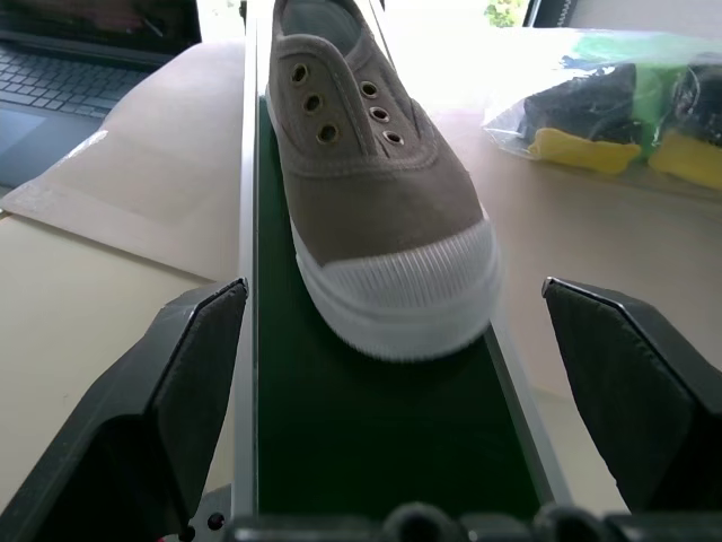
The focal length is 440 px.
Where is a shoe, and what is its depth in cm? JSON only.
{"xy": [397, 254], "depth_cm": 12.2}
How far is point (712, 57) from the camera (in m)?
0.27
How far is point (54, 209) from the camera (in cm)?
24.8
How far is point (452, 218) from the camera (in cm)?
13.0
